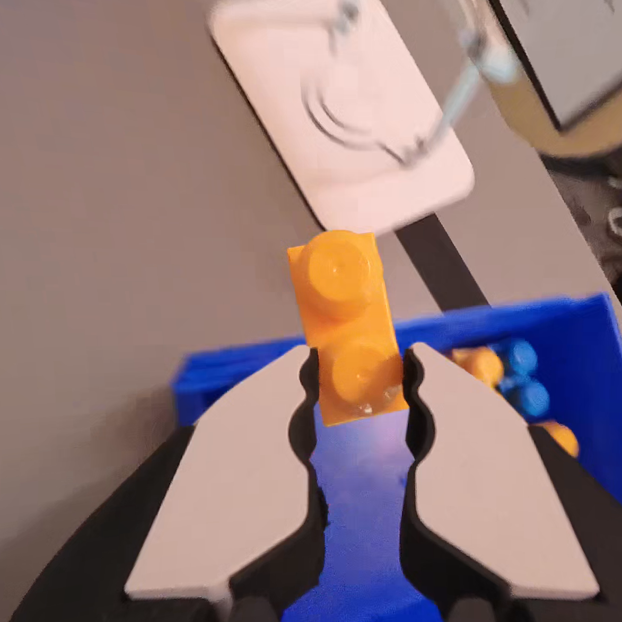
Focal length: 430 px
* **farther one between the point at x=330, y=101 and the orange mega block near x=351, y=338:** The point at x=330, y=101
* **depth to the point at x=483, y=555:** 5.8 centimetres
* **the point at x=460, y=438 camera depth:** 8.3 centimetres
* **the point at x=56, y=24 z-depth:** 37.8 centimetres
* **nearer to lens (the point at x=407, y=600 / the point at x=456, y=208):** The point at x=407, y=600
